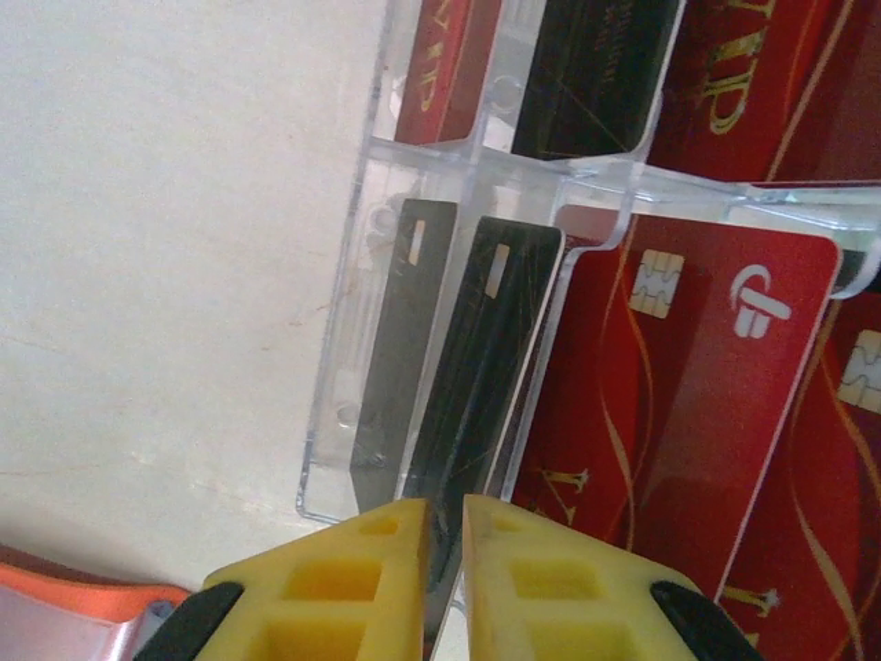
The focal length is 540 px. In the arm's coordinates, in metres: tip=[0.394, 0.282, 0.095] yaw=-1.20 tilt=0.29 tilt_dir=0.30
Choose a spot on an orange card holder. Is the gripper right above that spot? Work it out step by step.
Orange card holder: pixel (69, 606)
Going straight down, the gripper lands at: (439, 394)
Offset right in the picture ≈ -0.117 m
Offset up in the picture ≈ -0.066 m
Picture right, in the arm's axes = (cos(yaw), sin(yaw)) = (cos(-1.20), sin(-1.20)) = (0.362, -0.932)
Picture up, in the arm's axes = (-sin(yaw), cos(yaw)) = (0.932, 0.362)
Move = offset right × picture right + offset up × picture up = -0.117 × (0.362, -0.932) + (-0.066) × (0.932, 0.362) = (-0.104, 0.085) m
Target = tip + move = (0.394, 0.282) + (-0.104, 0.085) = (0.290, 0.367) m
Distance to move = √((-0.104)² + 0.085²) = 0.134 m
Lined up (within 0.02 m)? 0.134 ≥ 0.02, so no
